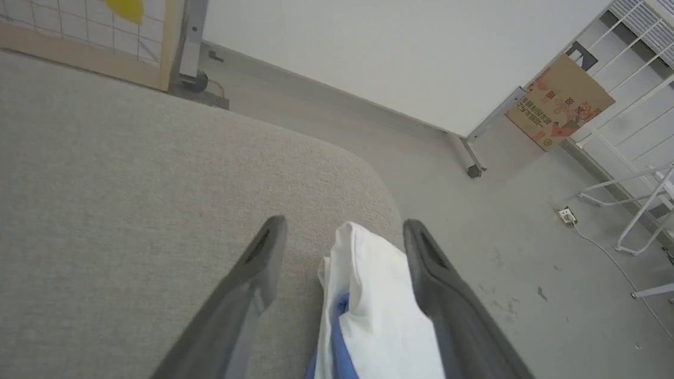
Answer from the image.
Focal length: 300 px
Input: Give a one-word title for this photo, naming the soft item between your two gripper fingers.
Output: Cloth
Input: Say the depth of the surface at (x=55, y=112). Measure in cm.
Output: 20.8 centimetres.
Input: If you measured from the camera, how much farther would the floor @ (x=518, y=253) be than the garment @ (x=381, y=318) in cm?
Output: 107.1 centimetres.
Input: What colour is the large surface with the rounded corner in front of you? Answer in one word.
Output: Grey
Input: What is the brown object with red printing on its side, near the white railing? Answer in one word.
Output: Box
